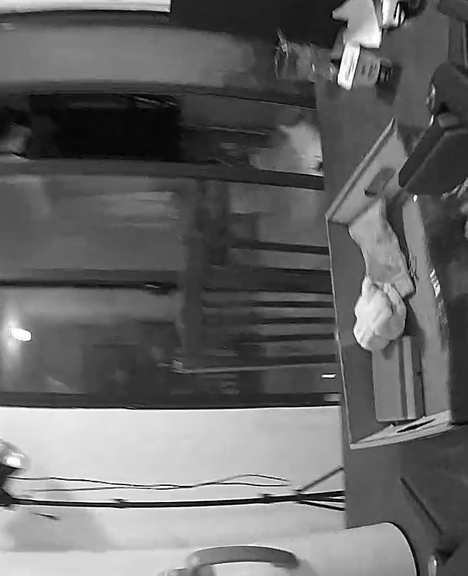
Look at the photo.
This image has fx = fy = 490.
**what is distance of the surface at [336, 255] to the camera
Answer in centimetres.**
68 cm

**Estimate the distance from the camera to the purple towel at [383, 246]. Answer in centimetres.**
61 cm

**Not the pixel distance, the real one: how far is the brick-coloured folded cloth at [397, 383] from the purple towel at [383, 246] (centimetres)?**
18 cm

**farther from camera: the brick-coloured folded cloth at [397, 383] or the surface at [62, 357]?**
The surface at [62, 357]

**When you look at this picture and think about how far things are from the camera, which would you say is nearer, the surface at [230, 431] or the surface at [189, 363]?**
The surface at [189, 363]

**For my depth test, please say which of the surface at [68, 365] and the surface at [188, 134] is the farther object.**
The surface at [188, 134]

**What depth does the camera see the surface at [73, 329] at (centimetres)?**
218 cm

